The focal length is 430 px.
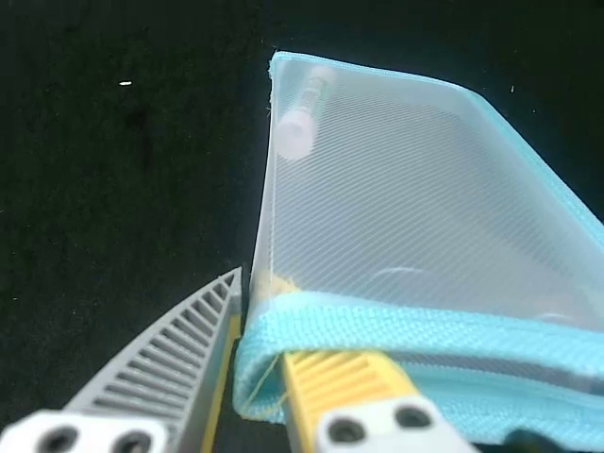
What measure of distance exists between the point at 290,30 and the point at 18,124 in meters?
0.182

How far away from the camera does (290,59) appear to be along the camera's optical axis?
0.906 ft

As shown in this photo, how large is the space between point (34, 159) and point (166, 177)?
0.271 feet

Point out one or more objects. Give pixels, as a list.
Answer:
- pouch (406, 217)

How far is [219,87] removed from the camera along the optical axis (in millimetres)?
274

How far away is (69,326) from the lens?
0.257 m

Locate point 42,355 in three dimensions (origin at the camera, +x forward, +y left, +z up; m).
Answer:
(0.255, 0.147, -0.080)

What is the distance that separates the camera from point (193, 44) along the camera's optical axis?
27.7 centimetres

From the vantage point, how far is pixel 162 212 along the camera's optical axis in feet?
0.870

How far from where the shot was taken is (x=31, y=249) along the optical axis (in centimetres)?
26.2

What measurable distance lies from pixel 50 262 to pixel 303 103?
0.595ft

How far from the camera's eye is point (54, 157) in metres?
0.268

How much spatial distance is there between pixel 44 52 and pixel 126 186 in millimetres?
103

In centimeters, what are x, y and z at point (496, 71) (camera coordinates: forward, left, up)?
(27.8, -13.2, 9.7)

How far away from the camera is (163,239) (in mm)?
264
